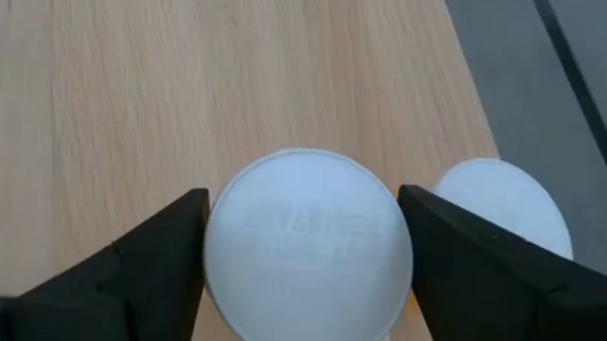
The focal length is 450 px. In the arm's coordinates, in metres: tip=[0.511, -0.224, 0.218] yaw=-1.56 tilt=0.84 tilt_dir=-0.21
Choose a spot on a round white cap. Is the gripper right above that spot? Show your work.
Round white cap: pixel (485, 184)
Going straight down, the gripper lands at: (306, 208)
Error right in the picture ≈ 0.051 m
Error up in the picture ≈ 0.009 m
Picture right, in the arm's axes = (cos(yaw), sin(yaw)) = (cos(-1.56), sin(-1.56)) = (0.011, -1.000)
Picture up, in the arm's axes = (-sin(yaw), cos(yaw)) = (1.000, 0.011)
Move = error right · picture right + error up · picture up = 0.051 · (0.011, -1.000) + 0.009 · (1.000, 0.011) = (0.010, -0.051) m
Goal = tip + move = (0.511, -0.224) + (0.010, -0.051) = (0.521, -0.275) m
Distance to move = √(0.010² + (-0.051)²) = 0.052 m
Lined up (within 0.02 m)? 0.052 ≥ 0.02, so no
